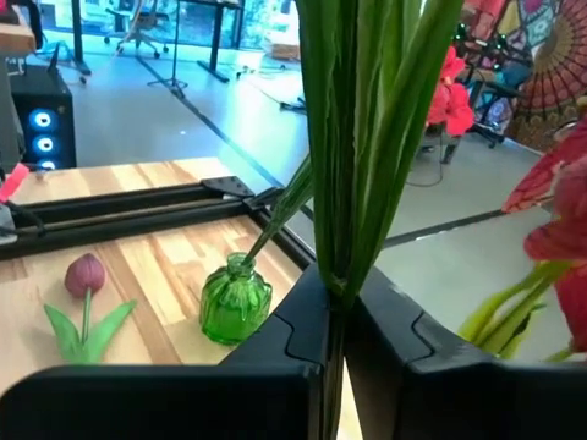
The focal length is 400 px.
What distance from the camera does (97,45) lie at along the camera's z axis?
145.69 inches

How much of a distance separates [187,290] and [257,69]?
14.947 ft

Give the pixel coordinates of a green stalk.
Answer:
(369,135)

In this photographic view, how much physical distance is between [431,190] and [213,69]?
2.693 metres

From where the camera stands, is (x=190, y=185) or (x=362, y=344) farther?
(x=190, y=185)

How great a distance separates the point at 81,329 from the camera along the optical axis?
35.9 centimetres

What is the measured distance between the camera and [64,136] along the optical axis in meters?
1.781

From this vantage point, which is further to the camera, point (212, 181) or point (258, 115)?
point (258, 115)

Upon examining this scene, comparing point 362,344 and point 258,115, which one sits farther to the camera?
point 258,115

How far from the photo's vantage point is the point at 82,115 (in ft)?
8.983

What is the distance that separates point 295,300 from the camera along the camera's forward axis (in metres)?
0.081

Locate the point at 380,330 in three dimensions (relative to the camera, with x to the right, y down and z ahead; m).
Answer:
(0.015, 0.019, 0.069)

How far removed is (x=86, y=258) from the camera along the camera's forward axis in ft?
1.310

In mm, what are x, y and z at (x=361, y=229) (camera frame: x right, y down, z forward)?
(14, 2, 82)

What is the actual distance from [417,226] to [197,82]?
268.7cm

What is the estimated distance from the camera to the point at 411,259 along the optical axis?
2.114 meters

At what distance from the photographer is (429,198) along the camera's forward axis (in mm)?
2766

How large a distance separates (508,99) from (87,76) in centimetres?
401.5
